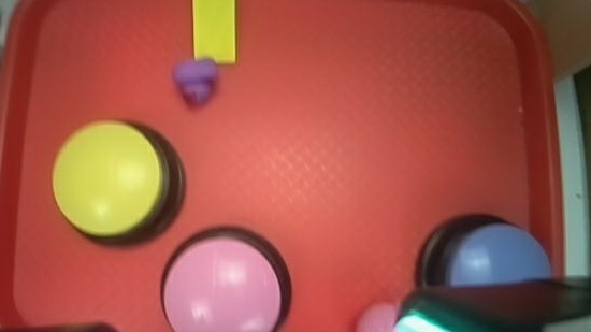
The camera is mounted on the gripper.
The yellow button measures 6.8 cm across.
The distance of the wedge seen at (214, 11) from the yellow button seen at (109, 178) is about 13.6 cm.
